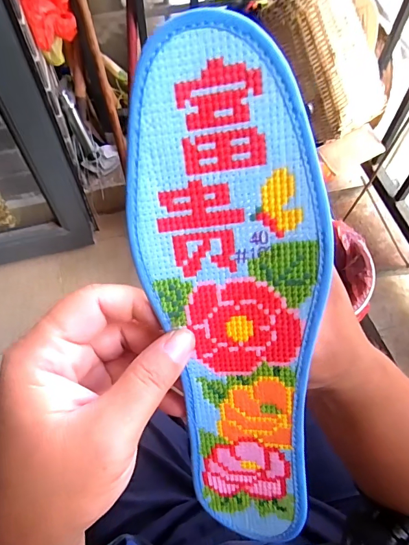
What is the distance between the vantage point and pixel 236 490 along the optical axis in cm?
19.8

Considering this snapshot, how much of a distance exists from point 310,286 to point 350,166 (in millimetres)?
1127

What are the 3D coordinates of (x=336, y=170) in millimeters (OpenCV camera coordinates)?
(339, -257, 1028)

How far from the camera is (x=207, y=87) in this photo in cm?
14.4

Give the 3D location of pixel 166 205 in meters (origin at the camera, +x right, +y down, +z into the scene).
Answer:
(-0.015, -0.026, 0.158)

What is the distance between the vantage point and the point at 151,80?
5.69 inches

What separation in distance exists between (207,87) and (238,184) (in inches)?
1.37

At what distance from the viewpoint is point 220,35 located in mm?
139

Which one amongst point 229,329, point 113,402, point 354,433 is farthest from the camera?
point 354,433

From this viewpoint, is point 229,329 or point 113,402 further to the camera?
point 229,329

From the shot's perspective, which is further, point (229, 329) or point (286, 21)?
point (286, 21)

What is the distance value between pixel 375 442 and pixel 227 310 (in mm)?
147

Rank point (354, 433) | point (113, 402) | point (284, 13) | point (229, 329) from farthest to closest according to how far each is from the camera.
point (284, 13)
point (354, 433)
point (229, 329)
point (113, 402)

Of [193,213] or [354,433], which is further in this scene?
[354,433]

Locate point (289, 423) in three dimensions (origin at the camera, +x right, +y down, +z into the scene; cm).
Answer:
(4.1, 7.2, 17.6)

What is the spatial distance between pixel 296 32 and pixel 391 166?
0.534m

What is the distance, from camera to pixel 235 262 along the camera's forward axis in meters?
0.162

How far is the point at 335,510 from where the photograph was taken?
0.382 meters

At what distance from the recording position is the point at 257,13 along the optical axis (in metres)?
0.955

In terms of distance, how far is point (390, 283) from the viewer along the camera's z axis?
3.363 feet

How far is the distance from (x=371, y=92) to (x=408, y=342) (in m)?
0.601

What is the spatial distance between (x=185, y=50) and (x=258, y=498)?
0.682 ft

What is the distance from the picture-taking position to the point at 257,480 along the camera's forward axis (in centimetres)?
19.1
